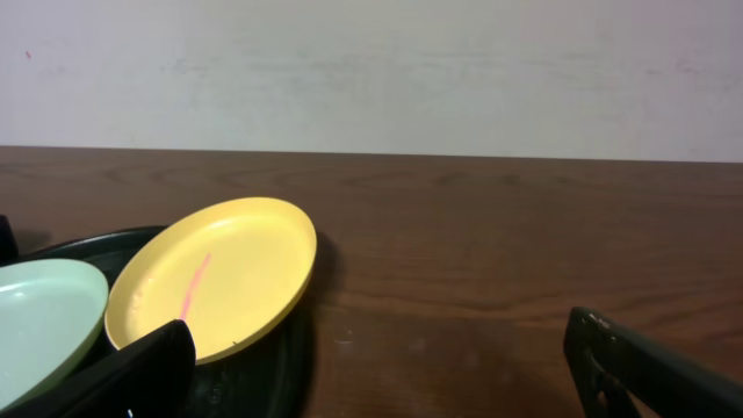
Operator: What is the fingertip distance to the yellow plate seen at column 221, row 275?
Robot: 29.9 cm.
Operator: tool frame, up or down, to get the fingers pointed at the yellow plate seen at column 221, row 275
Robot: Down.
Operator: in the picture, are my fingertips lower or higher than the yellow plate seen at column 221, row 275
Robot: Lower.
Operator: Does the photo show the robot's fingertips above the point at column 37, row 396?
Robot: Yes.
